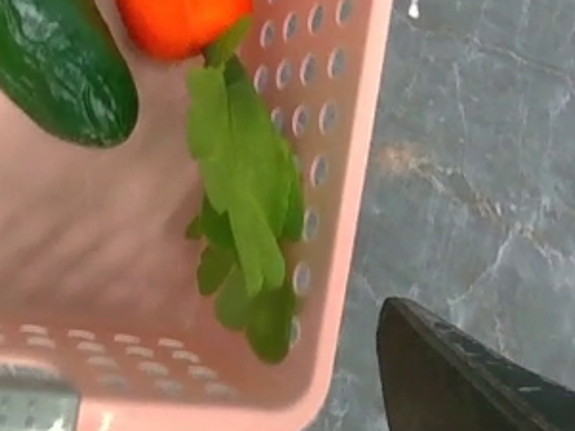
point [371, 222] depth estimate	32 cm
estimated 3D distance, point [104, 348] to point [488, 357]	15 cm
depth difference (point [396, 145] farther than point [488, 357])	20 cm
camera depth of point [104, 348]	24 cm
point [297, 96] range from camera	24 cm
viewer distance to point [549, 29]	35 cm
